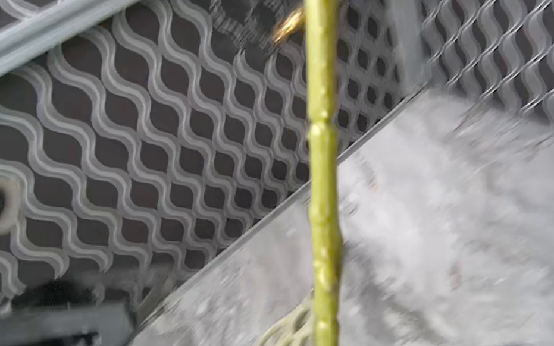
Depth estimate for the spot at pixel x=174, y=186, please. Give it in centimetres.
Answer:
64.7
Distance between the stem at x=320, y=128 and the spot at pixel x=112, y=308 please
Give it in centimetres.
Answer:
17.4
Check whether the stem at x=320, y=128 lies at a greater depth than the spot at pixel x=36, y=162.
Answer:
No
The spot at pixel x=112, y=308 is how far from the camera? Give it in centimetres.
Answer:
20.7
